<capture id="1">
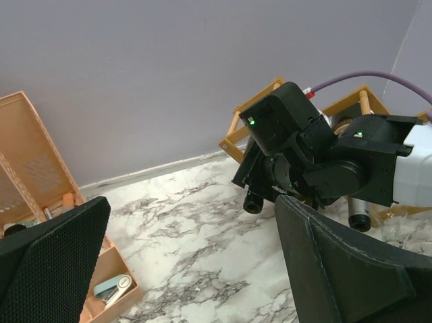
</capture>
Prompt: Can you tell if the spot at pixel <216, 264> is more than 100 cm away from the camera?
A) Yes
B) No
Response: B

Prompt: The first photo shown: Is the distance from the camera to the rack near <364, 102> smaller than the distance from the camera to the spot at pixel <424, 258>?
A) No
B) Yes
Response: A

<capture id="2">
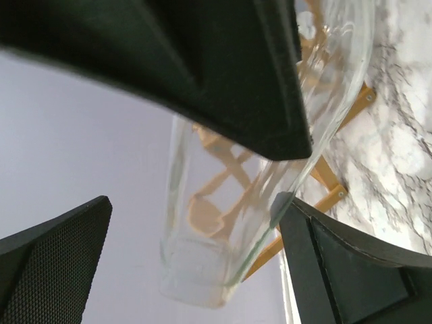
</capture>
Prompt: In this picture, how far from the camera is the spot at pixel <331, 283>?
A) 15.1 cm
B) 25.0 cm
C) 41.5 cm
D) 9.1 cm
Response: D

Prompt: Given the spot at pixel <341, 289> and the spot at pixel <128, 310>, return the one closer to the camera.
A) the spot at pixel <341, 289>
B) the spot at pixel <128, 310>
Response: A

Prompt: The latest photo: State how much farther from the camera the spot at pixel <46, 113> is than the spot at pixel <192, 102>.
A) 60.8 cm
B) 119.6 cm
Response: A

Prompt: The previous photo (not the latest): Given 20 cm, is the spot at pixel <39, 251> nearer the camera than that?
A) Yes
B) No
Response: A

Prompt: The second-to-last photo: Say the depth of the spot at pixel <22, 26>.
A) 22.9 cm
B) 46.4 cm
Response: B

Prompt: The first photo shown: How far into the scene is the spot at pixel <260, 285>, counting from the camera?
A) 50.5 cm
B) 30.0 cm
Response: A

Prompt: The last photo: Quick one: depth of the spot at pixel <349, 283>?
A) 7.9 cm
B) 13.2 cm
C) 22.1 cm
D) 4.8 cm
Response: A

